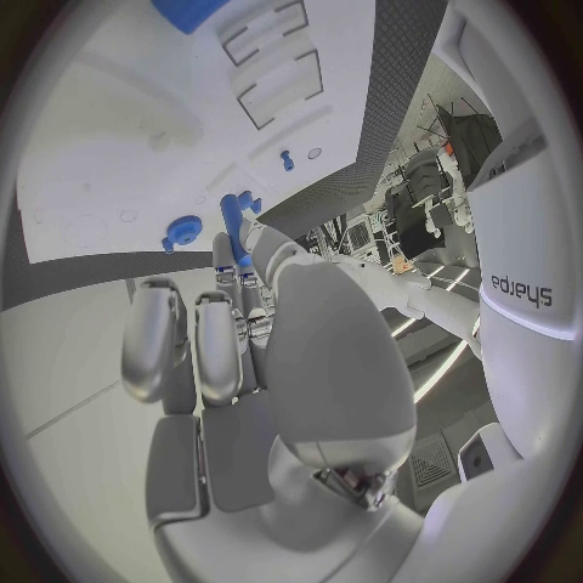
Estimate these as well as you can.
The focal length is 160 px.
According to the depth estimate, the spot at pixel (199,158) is 14 centimeters from the camera.
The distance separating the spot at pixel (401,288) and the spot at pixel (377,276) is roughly 10 centimeters.
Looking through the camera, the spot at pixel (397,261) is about 333 centimeters away.
